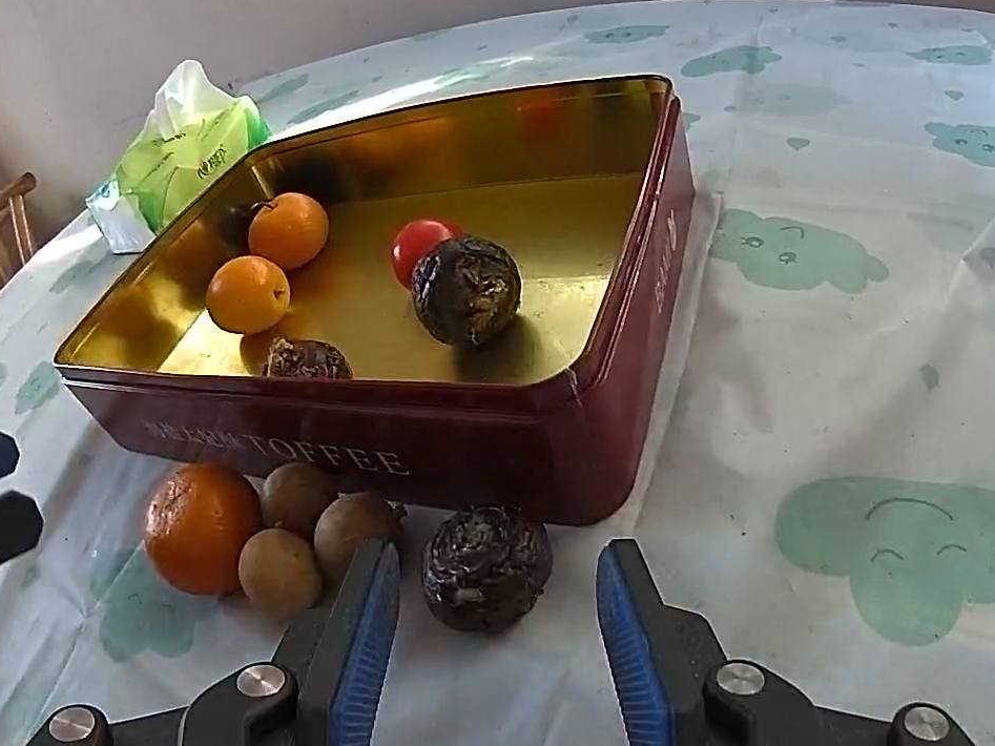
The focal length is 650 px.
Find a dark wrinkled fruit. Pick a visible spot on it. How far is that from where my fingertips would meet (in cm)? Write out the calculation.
Where the fingertips would meet: at (499, 570), depth: about 12.9 cm
Dark wrinkled fruit: at (488, 566), depth: about 13.9 cm
Forward = object depth - fingertip depth = 13.9 - 12.9 = 1.0 cm
Right of the fingertips: about -0.2 cm
Down from the fingertips: about 0.2 cm
Distance = sqrt(forward^2 + right^2 + down^2) = sqrt(1.0^2 + (-0.2)^2 + 0.2^2) = 1.0 cm
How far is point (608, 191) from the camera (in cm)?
27.1
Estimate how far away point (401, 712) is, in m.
0.14
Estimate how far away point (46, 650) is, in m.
0.19
